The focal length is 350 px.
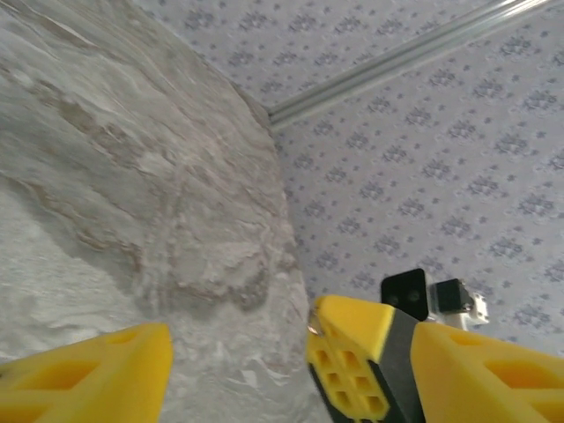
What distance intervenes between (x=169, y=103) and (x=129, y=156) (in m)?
0.125

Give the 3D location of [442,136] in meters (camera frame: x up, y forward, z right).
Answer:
(0.148, 0.670, 0.305)

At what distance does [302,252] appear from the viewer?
0.765 m

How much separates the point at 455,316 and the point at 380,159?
52.3cm

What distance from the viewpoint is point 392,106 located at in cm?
72.4

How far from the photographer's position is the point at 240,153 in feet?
1.982

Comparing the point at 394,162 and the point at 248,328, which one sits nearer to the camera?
the point at 248,328

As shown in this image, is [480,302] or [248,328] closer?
[480,302]

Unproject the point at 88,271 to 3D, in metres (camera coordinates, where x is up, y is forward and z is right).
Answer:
(-0.051, 0.295, -0.170)

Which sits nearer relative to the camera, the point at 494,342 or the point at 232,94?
the point at 494,342

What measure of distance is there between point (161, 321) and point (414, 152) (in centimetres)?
56.3

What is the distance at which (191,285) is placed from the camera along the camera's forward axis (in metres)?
0.402

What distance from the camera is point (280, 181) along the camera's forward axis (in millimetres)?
725

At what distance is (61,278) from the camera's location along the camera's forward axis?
0.894 ft

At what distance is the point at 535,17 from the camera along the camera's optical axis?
24.63 inches

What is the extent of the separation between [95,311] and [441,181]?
0.607 meters

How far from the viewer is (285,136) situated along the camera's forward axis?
32.75 inches
